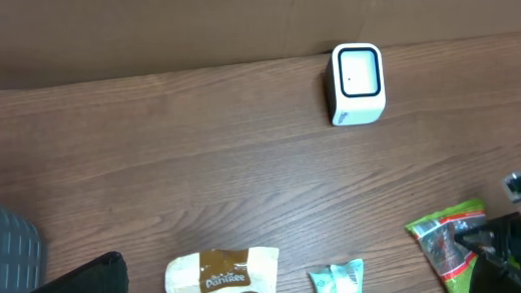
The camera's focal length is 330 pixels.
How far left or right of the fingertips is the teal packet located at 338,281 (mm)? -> 64mm to the right
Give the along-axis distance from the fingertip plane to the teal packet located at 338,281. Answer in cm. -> 28.3cm
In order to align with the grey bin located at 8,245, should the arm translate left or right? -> left
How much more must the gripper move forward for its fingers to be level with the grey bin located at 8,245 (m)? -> 0.207m
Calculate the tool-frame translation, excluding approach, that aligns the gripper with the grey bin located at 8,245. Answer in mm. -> 320mm to the left and 176mm down
